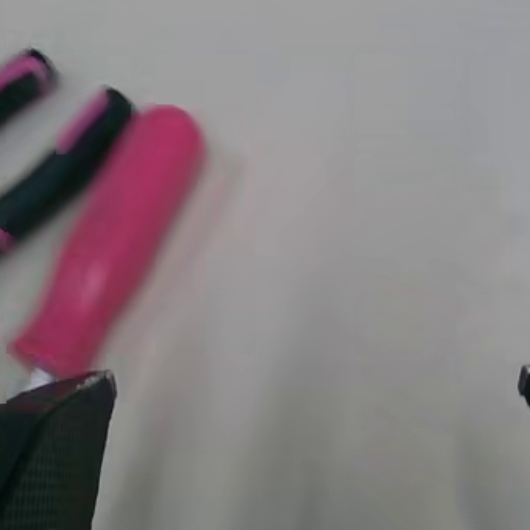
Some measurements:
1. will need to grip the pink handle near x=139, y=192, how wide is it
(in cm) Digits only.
2.1
